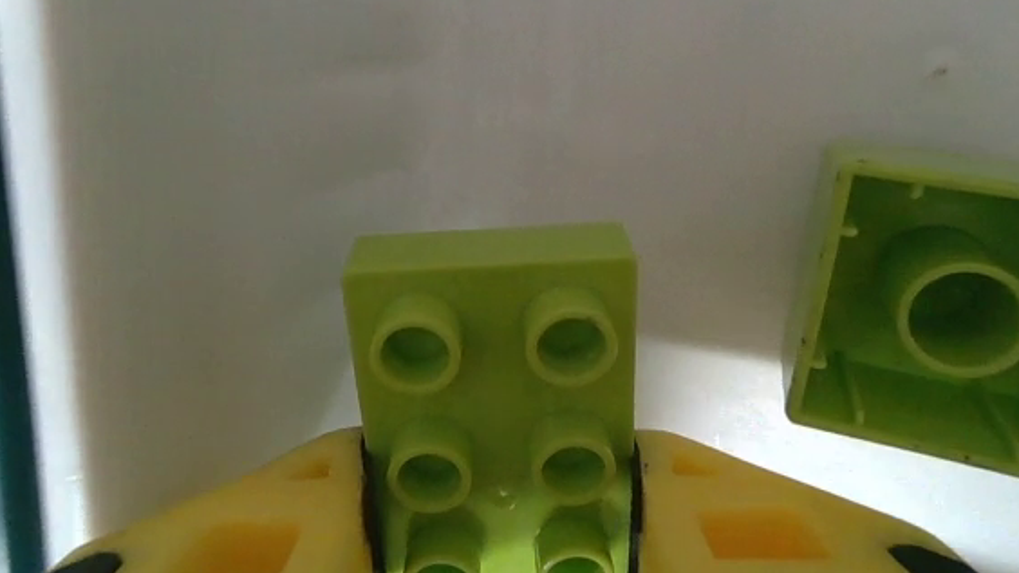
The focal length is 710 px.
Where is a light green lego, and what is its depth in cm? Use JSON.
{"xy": [494, 337], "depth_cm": 7.4}
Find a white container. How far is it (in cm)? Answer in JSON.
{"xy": [382, 15], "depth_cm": 9.1}
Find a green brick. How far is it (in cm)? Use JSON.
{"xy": [927, 337], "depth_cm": 8.1}
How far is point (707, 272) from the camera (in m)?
0.105
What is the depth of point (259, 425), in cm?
8.2
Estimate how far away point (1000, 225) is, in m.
0.080
